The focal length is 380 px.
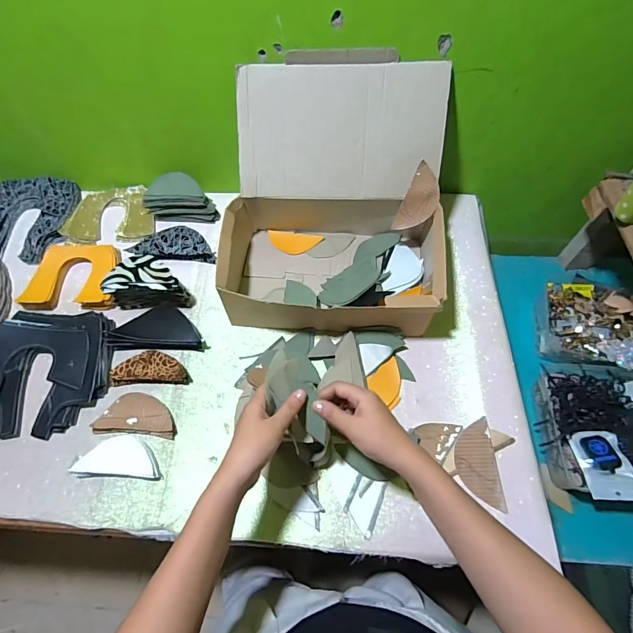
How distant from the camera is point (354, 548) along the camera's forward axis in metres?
0.49

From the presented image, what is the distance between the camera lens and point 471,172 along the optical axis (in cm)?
70.3

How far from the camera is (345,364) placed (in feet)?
1.89

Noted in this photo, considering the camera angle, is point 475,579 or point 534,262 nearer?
point 475,579

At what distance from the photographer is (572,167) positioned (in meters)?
0.67

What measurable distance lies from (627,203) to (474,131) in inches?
9.62

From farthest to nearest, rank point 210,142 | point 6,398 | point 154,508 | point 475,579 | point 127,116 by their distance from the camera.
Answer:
1. point 210,142
2. point 127,116
3. point 6,398
4. point 154,508
5. point 475,579

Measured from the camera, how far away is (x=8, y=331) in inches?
22.66

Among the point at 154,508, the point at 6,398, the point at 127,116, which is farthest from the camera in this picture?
the point at 127,116

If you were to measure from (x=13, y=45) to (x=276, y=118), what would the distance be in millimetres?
396

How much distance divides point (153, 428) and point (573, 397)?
2.143 ft

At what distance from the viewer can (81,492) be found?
1.666 ft

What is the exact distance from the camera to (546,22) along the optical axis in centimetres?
50.8

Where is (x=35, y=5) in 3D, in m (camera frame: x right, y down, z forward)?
(-0.378, -0.417, 0.489)

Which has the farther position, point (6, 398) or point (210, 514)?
point (6, 398)

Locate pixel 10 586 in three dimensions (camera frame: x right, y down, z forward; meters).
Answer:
(-0.851, 0.747, 1.056)

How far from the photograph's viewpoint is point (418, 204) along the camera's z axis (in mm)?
615

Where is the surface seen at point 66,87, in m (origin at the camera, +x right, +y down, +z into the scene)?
(-0.400, -0.366, 0.587)

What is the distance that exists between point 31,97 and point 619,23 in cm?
87.0

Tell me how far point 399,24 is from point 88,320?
0.62 meters

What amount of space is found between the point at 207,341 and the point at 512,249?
68.5 cm

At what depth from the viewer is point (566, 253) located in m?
0.81

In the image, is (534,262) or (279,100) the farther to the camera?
(534,262)
